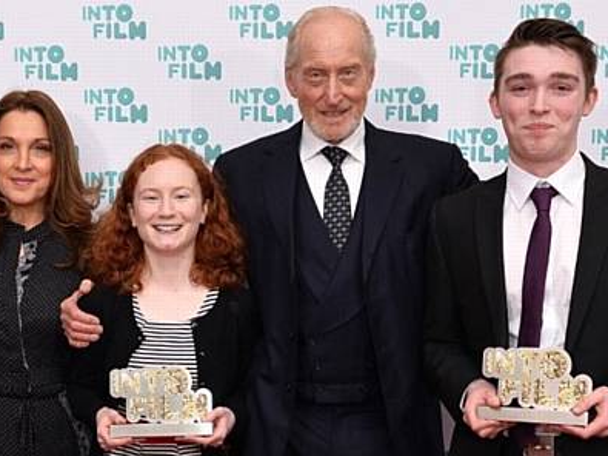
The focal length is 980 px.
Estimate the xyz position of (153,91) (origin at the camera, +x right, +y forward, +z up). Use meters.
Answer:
(-0.46, 2.95, 0.41)

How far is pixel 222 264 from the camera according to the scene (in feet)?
7.68

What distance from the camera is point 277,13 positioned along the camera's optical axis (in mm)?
2947

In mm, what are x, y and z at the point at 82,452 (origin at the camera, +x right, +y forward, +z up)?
(-568, 2471, -574)

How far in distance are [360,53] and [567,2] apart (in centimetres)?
94

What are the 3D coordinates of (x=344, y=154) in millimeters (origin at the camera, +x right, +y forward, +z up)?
(97, 2383, 178)

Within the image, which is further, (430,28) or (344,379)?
(430,28)

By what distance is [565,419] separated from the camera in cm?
188

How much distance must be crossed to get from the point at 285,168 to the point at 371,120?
68cm

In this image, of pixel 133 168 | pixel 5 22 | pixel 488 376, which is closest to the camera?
pixel 488 376

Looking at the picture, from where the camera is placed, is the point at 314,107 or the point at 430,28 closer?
the point at 314,107

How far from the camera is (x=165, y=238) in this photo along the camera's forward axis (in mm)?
2247

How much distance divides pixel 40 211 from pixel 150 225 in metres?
0.44

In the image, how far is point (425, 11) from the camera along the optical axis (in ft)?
9.72

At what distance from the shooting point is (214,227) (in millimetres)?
2337

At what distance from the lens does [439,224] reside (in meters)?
2.19

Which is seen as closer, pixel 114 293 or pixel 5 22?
pixel 114 293

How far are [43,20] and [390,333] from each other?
146 centimetres

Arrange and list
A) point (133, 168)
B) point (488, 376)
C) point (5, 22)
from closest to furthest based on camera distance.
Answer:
point (488, 376) < point (133, 168) < point (5, 22)

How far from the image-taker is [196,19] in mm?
2935

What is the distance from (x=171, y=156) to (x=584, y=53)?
951 mm

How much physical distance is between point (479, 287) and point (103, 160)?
1.37 m

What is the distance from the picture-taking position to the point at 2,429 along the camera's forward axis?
92.7 inches
